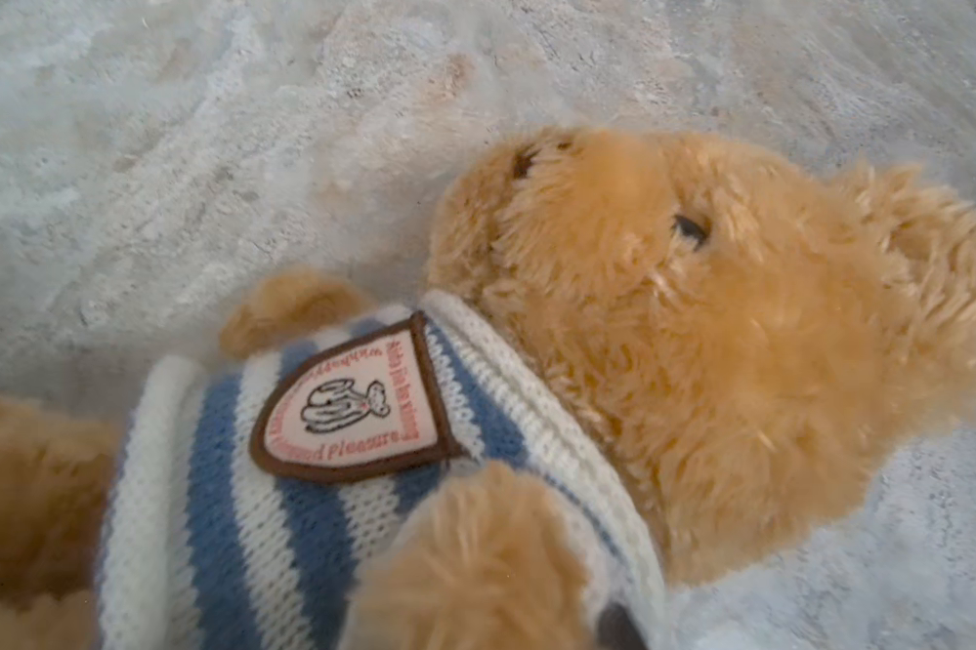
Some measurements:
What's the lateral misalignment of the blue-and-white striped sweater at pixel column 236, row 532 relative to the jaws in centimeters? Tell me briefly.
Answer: Estimate: 4.6 cm left.
